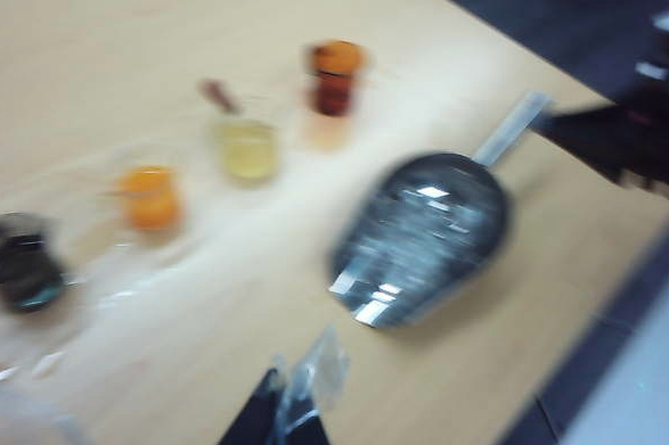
With respect to the fingers, the scoop is located on the right.
In the gripper's forward direction, the gap from the tips to the scoop measures 307 millimetres.
